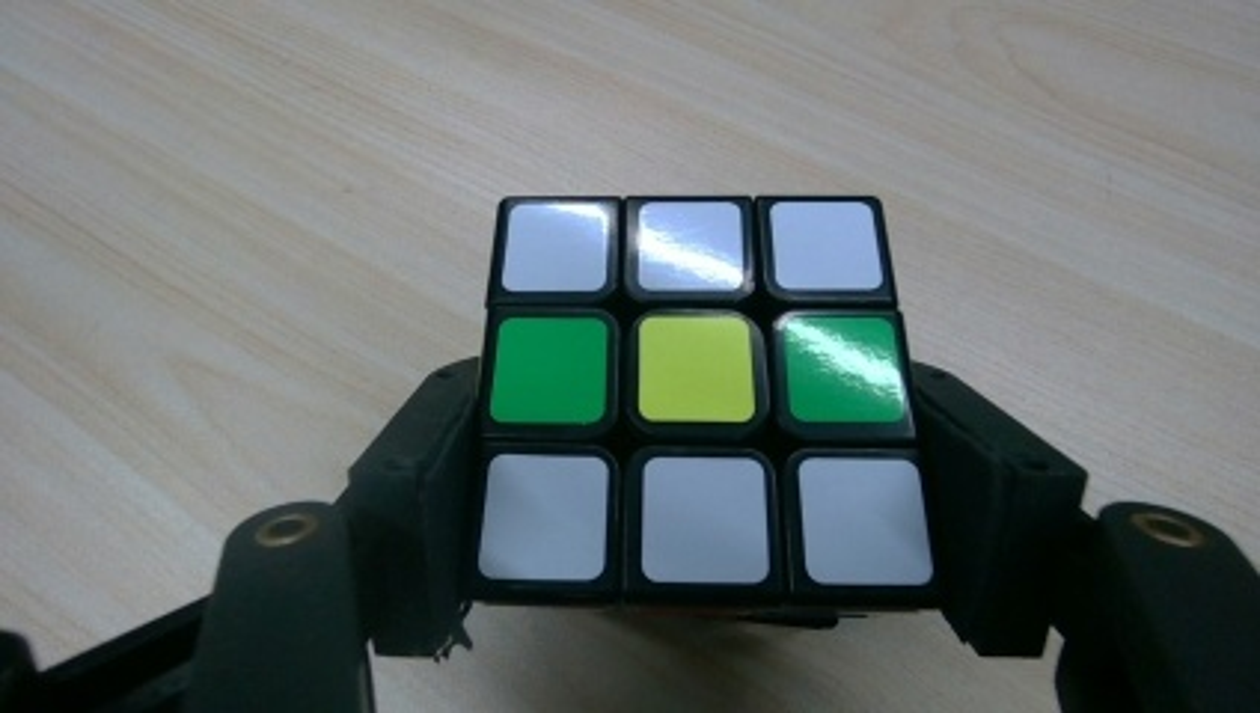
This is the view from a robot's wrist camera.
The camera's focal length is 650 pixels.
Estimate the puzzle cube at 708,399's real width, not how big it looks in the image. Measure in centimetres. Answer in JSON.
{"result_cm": 5.0}
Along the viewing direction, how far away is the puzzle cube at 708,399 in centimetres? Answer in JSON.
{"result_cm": 7.4}
